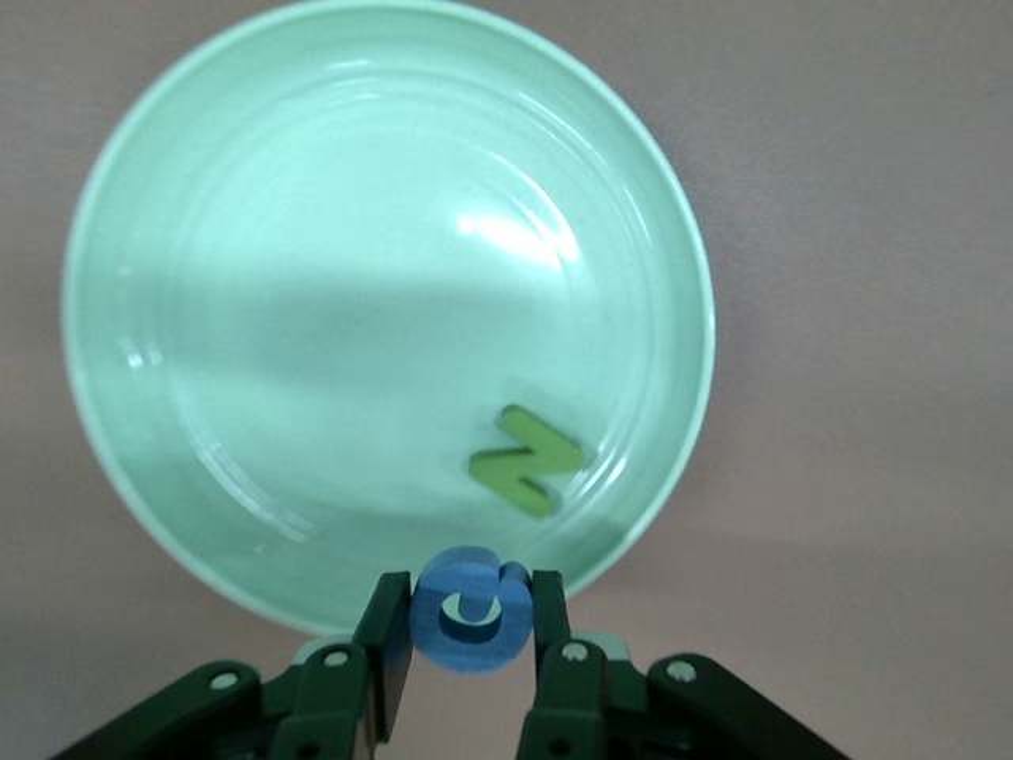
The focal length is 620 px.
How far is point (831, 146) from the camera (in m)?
0.198
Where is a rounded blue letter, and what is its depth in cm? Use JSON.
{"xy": [462, 623], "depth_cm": 15.1}
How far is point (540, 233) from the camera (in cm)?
20.1
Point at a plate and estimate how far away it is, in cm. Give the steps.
Position in the image: (318, 255)
Edge pixels: (65, 360), (705, 253)
Size in the image = √((705 − 65)² + (360 − 253)²) = 649 px
Physical size ≈ 19.9 cm
Depth = focal length × physical size / size in the image = 620 × 19.9 / 649 = 19.0 cm
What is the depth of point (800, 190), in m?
0.201
